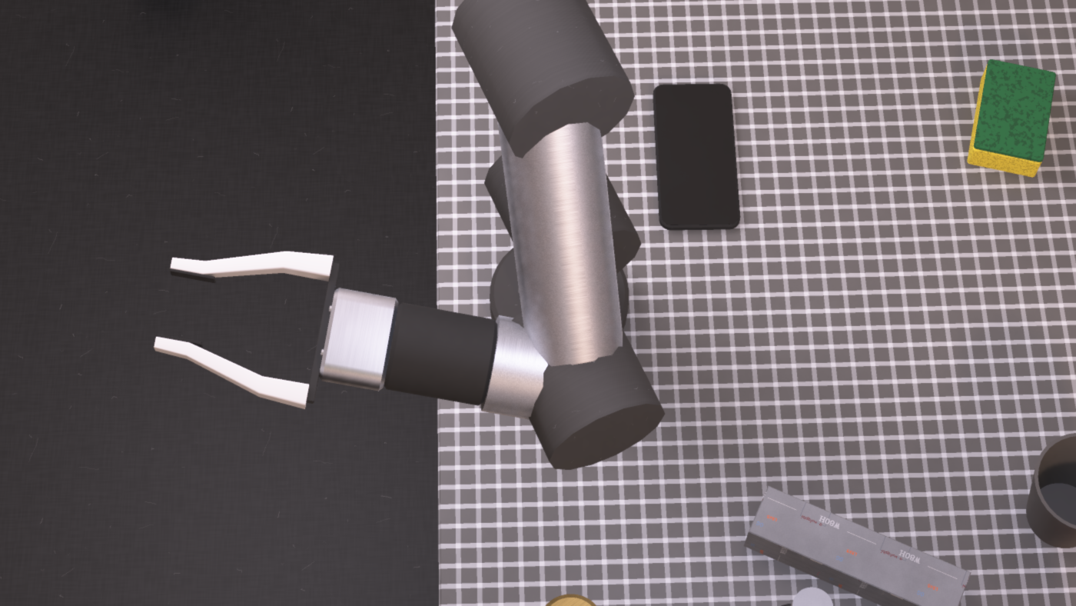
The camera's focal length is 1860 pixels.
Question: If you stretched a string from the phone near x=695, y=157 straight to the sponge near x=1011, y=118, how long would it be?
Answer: Straight line: 0.30 meters.

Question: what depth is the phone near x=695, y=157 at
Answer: It's 1.78 meters away.

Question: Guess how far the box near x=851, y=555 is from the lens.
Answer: 1.58 meters from the camera.

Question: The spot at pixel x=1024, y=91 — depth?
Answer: Estimated at 1.79 meters.

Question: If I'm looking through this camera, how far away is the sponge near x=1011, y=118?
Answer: Roughly 1.77 meters from the viewpoint.

